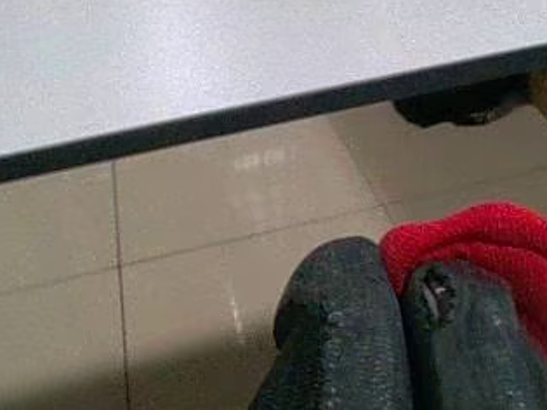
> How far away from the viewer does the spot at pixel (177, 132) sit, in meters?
0.425 m.
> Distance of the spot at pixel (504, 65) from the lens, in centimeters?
44.5 cm.
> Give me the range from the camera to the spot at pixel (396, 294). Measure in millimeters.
84 mm.
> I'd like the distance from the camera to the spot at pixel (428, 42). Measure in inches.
18.0 in.
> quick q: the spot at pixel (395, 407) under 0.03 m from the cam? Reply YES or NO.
NO.
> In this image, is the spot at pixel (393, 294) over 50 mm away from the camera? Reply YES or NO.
YES.
